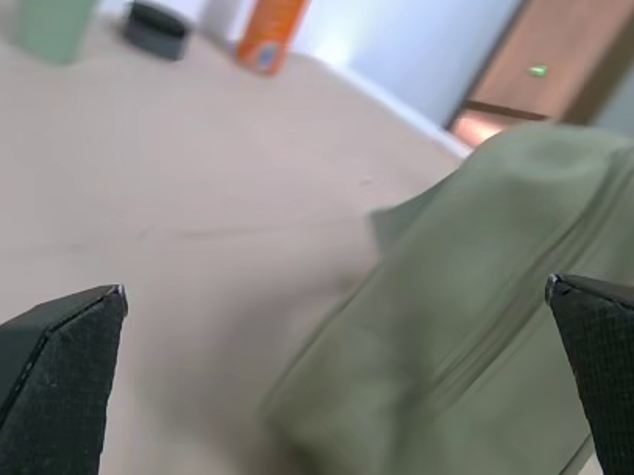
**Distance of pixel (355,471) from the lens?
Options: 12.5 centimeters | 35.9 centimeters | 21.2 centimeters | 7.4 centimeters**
21.2 centimeters

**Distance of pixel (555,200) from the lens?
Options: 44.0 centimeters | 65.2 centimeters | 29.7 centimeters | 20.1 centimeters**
20.1 centimeters

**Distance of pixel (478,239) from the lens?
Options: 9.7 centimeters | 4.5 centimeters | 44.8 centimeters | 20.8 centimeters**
20.8 centimeters

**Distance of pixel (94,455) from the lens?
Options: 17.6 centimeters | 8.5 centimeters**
8.5 centimeters

